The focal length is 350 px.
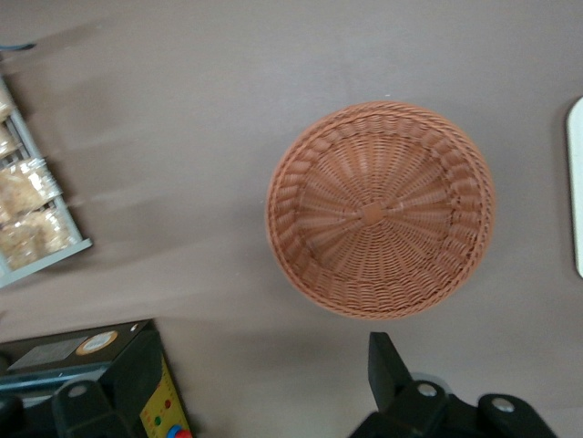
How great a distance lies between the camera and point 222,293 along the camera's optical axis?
580 millimetres

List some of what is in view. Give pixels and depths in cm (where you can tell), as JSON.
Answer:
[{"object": "tray", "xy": [577, 186]}, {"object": "basket", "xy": [381, 210], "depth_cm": 50.0}]

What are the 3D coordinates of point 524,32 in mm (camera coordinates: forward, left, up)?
(434, -284, 236)

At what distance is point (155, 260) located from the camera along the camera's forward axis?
0.578 meters

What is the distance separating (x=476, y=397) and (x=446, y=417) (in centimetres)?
59.1

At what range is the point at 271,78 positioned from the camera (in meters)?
0.483

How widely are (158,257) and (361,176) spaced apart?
349 mm

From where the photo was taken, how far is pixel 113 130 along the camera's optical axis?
52.8 centimetres

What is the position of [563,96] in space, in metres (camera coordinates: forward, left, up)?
(0.448, -0.343, 0.162)

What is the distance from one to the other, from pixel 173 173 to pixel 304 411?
0.464 metres

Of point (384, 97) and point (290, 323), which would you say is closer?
point (384, 97)

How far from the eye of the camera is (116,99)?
20.29 inches

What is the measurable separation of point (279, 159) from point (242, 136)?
62 millimetres

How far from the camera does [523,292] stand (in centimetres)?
52.2

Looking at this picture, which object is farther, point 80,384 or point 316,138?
point 316,138

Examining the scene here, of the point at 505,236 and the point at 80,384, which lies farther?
the point at 505,236

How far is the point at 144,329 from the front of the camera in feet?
1.899

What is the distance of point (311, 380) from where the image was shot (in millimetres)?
605
